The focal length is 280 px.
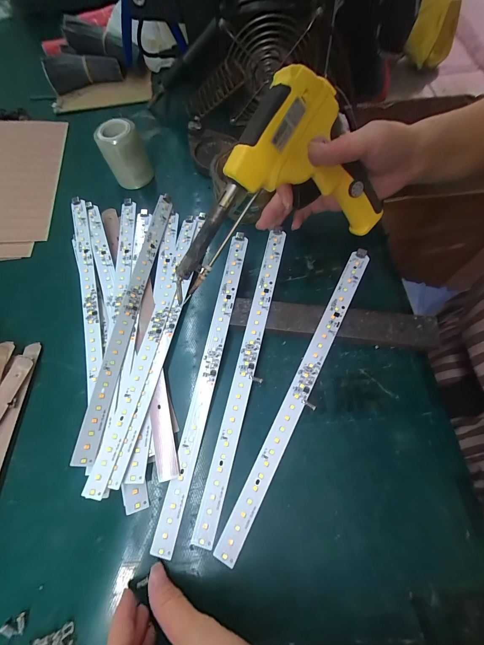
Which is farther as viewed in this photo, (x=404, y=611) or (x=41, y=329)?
(x=41, y=329)

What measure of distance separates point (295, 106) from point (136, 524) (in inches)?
13.03

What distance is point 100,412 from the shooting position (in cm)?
23.4

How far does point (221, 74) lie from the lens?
1.019 ft

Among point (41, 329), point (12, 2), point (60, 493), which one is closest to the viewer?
point (60, 493)

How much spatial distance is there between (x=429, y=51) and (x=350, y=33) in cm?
146.4

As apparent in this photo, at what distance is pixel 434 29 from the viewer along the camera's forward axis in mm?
1512

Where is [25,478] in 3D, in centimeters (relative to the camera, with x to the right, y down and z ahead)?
(-18.5, 13.3, 23.4)

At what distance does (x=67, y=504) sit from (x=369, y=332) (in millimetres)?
297

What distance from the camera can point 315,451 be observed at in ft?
0.755

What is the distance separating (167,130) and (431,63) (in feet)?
6.771

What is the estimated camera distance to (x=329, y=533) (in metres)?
0.208

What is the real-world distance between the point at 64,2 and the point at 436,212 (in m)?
0.796

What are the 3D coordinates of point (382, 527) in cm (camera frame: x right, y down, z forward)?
(10.5, 15.3, 20.6)

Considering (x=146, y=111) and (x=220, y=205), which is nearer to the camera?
(x=220, y=205)

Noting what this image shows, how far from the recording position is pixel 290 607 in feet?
0.633

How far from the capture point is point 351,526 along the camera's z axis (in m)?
0.207

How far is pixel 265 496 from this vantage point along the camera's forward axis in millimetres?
218

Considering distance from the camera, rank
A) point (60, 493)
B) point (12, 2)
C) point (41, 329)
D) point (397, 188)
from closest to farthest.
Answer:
point (60, 493) → point (397, 188) → point (41, 329) → point (12, 2)

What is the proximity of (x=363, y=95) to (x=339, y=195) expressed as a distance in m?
0.825

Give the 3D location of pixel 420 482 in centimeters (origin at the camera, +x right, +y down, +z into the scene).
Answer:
(14.1, 12.7, 21.7)

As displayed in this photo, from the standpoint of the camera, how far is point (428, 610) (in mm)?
185

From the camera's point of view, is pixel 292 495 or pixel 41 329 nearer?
pixel 292 495
